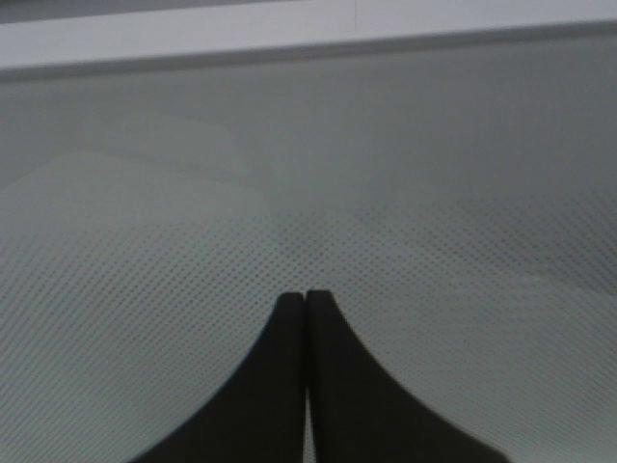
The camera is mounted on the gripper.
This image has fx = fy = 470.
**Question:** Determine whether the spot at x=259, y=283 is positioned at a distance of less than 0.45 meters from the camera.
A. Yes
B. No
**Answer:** A.

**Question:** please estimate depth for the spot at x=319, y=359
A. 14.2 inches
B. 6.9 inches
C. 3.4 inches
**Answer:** C.

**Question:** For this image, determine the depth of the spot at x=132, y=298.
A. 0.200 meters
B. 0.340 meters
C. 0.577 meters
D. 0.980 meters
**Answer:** A.

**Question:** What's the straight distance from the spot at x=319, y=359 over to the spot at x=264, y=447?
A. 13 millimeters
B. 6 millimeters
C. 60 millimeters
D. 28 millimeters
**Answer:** D.

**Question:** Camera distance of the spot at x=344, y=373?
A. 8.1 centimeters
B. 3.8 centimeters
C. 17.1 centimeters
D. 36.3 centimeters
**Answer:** A.

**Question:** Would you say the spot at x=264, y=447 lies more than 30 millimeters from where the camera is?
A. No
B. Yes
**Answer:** B.

